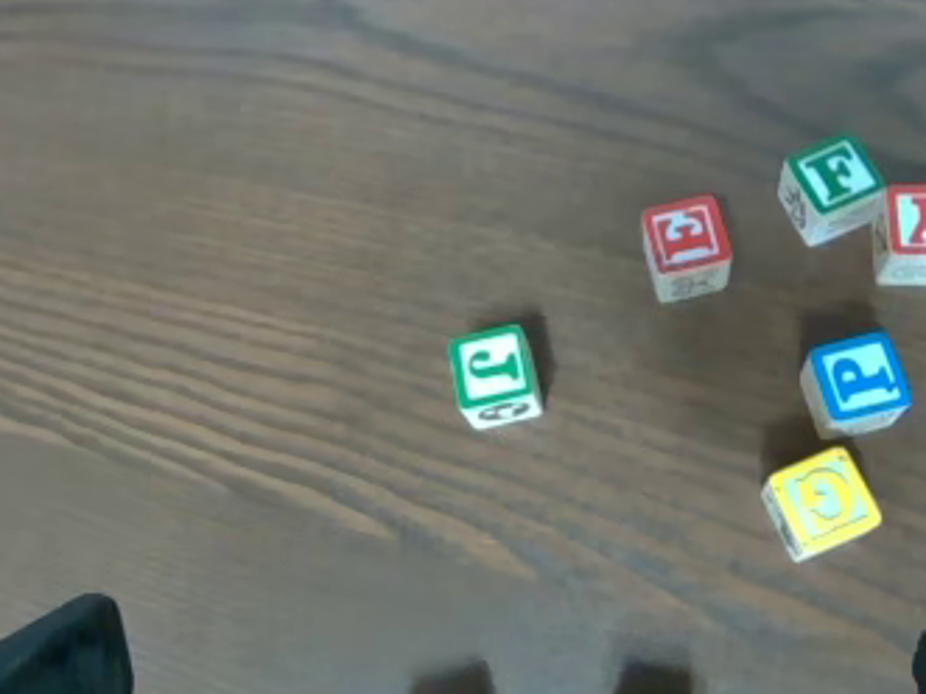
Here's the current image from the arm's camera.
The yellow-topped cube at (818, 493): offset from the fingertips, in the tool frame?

right by 10.8 cm, down by 12.3 cm, forward by 19.3 cm

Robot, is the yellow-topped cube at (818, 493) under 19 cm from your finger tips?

no

